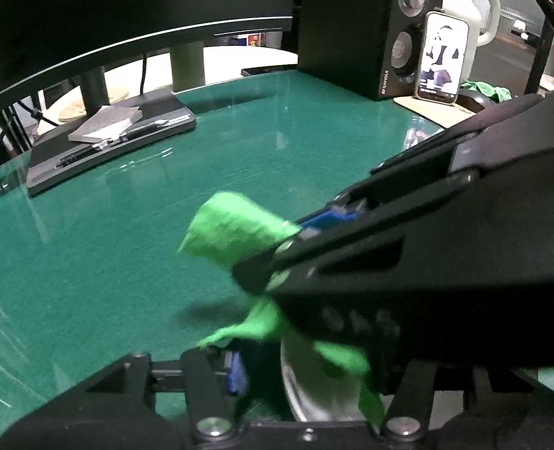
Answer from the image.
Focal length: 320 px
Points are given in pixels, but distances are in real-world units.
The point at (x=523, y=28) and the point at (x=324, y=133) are 164.4 cm apart.
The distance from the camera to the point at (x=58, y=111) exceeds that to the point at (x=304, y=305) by 58.9 cm.
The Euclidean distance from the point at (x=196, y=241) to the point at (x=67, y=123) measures 40.8 cm.
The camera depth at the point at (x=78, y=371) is 15.3 cm.
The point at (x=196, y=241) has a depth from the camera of 14.7 cm.
